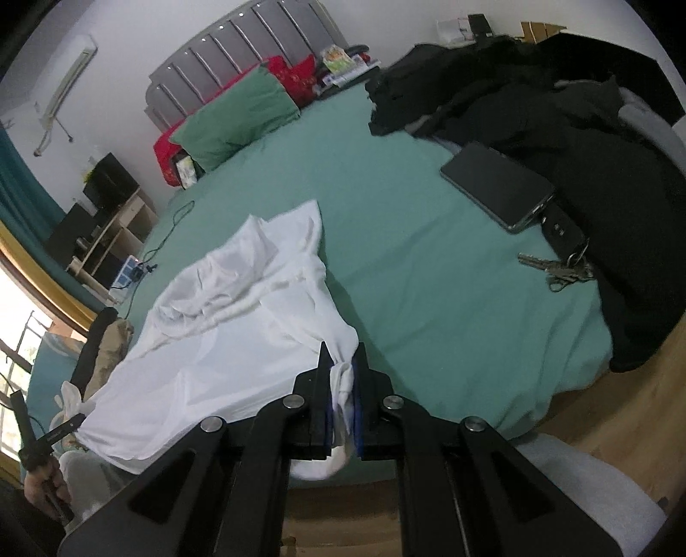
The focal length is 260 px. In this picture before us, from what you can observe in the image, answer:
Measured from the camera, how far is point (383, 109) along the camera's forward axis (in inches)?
18.25

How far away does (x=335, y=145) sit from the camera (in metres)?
0.570

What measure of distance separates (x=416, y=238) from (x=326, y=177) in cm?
27.3

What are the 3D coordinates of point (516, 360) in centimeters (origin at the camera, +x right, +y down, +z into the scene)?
(13.4, 6.0, 16.4)

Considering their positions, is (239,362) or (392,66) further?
(392,66)

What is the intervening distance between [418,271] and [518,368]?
138 mm

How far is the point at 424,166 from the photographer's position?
0.363 m

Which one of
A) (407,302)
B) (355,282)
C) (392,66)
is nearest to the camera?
(407,302)

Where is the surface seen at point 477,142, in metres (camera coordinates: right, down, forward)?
(0.190, -0.197, 0.294)

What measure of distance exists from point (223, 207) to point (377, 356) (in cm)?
65.3

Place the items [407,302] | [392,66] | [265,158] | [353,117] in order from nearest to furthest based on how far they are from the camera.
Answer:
[407,302], [392,66], [353,117], [265,158]

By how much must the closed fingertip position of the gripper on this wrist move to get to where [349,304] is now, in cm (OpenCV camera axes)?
(0.7, -1.4, 14.7)

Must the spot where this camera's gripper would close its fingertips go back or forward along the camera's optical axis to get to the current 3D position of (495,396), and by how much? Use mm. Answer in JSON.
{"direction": "forward", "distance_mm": 29}

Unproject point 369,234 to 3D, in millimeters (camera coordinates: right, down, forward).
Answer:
(35, -62, 327)

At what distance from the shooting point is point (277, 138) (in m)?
0.910

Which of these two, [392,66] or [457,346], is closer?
[457,346]

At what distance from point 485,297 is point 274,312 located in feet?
0.622

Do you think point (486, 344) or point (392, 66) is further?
point (392, 66)

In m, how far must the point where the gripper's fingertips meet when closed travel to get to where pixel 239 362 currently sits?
0.126

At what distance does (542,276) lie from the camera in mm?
188

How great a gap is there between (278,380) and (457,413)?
140mm

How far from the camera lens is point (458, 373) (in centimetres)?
18.4

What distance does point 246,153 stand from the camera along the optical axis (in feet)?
3.347

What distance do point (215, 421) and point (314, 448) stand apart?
0.030 metres

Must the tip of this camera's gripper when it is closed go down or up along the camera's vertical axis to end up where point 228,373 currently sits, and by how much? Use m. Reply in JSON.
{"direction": "down", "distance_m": 0.042}

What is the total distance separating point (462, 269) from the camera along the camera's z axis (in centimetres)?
23.7

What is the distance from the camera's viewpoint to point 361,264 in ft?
0.995
